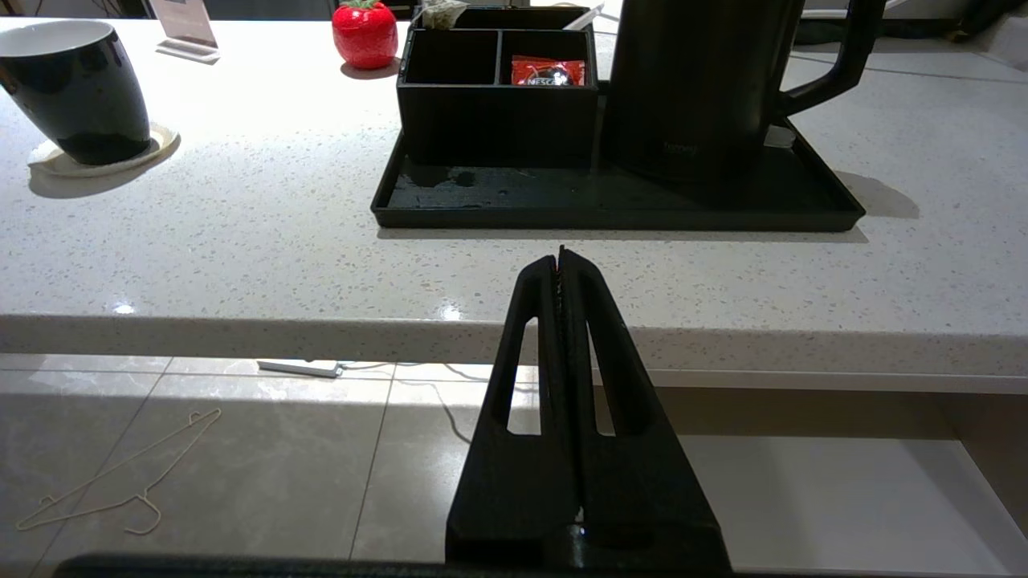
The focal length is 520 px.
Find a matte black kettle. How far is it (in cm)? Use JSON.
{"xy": [697, 101], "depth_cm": 37.6}
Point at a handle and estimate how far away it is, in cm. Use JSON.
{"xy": [822, 89], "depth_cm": 39.3}
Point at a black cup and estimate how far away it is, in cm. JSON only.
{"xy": [69, 81], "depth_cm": 39.6}
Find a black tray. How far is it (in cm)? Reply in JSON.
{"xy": [787, 197], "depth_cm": 39.8}
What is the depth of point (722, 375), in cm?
33.0
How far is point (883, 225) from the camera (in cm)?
38.7
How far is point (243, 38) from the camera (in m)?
0.643
